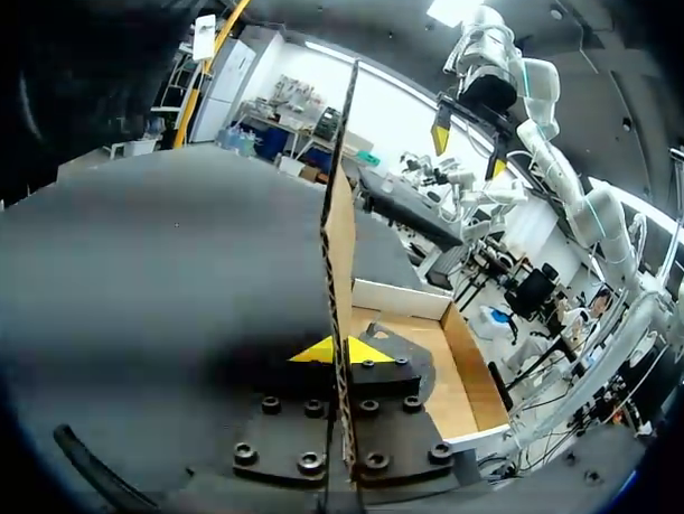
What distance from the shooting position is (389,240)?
0.61 m

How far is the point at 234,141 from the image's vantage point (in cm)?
314.1

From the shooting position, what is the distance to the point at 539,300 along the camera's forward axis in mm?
2321

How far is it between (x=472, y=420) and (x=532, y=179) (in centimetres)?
636.8

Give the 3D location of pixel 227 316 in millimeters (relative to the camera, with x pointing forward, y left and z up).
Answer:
(190, 102, -53)

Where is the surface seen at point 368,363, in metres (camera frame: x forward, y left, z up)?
(0.084, -0.010, -0.041)

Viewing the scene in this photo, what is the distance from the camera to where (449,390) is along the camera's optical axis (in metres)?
0.20

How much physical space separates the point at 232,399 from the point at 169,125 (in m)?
3.69

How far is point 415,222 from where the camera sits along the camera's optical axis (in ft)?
4.38

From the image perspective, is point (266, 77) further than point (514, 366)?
Yes

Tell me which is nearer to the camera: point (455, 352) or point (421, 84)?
point (455, 352)

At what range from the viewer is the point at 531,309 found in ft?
7.88

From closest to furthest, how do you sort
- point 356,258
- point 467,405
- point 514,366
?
point 467,405, point 356,258, point 514,366

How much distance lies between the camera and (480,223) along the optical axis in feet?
5.48

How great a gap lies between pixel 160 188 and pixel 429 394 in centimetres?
46.3

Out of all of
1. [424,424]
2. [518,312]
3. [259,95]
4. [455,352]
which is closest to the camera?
[424,424]

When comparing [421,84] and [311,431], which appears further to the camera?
[421,84]

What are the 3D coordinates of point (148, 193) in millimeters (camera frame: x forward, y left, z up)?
(264, 299, 97)

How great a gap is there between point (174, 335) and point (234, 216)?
0.759 ft

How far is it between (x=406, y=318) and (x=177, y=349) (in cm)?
26.4

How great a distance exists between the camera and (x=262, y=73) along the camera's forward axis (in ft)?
11.61

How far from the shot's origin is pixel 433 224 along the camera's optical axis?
135.0 cm
